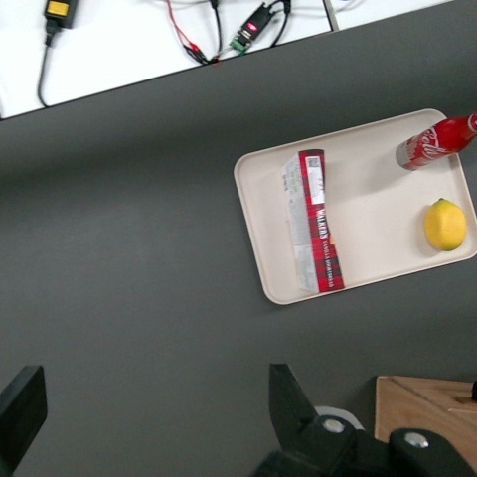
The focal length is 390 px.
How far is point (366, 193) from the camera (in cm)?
65.9
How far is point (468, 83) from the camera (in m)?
0.660
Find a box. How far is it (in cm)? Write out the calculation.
Position in the image: (304, 171)
Edges: (301, 151), (322, 291)
Size in pixels = √((322 − 301)² + (291 − 151)²) = 142 px
True size ≈ 20.5 cm
Depth = focal length × true size / size in pixels = 390 × 20.5 / 142 = 56.3 cm
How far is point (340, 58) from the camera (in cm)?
67.2
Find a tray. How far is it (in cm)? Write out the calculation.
Position in the image: (377, 201)
Edges: (250, 233), (464, 178)
Size in pixels = √((464 − 250)² + (233 − 178)²) = 221 px
True size ≈ 37.5 cm
Depth = focal length × true size / size in pixels = 390 × 37.5 / 221 = 66.2 cm
